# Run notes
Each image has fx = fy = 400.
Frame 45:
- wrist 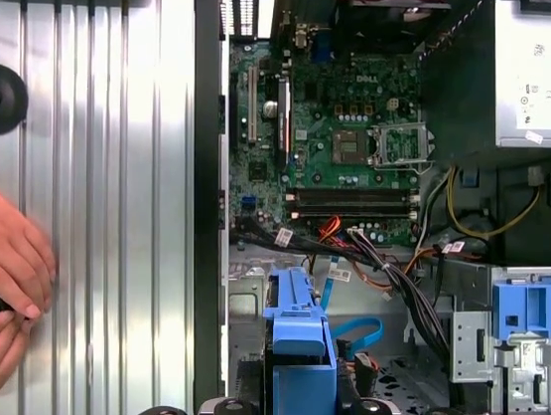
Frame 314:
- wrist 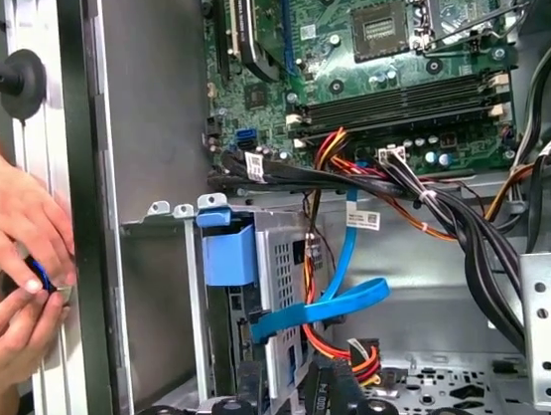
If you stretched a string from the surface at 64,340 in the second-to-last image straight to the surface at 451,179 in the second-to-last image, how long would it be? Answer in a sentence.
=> The distance from the surface at 64,340 in the second-to-last image to the surface at 451,179 in the second-to-last image is 19.7 inches.
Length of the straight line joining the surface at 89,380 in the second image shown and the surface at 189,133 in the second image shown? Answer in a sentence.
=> The direct distance between the surface at 89,380 in the second image shown and the surface at 189,133 in the second image shown works out to 8.0 inches.
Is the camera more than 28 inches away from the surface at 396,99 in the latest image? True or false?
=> False.
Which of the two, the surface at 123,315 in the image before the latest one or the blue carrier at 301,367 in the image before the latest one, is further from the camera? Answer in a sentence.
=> Of the surface at 123,315 in the image before the latest one and the blue carrier at 301,367 in the image before the latest one, the one with the larger depth is the surface at 123,315 in the image before the latest one.
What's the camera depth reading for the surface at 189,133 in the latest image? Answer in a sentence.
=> From the lens, the surface at 189,133 in the latest image is about 13.3 inches away.
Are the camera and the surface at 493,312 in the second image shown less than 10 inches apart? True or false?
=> True.
